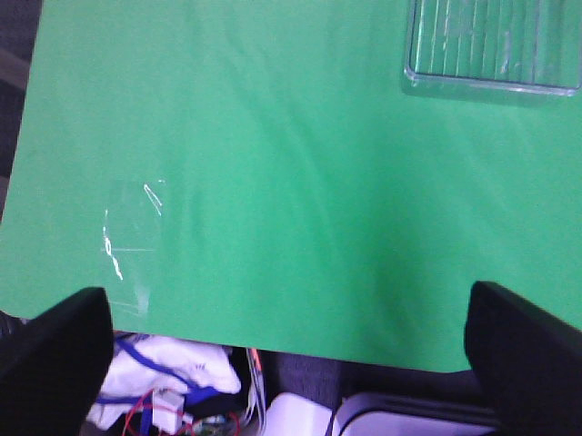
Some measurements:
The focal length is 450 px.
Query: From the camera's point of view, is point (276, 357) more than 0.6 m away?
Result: No.
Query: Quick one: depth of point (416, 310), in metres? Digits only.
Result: 0.360
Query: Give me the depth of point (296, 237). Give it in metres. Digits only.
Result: 0.370
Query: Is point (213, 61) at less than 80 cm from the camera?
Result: Yes.
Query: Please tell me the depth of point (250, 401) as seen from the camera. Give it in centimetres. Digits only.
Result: 37.8
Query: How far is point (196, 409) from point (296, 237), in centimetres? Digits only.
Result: 16.5
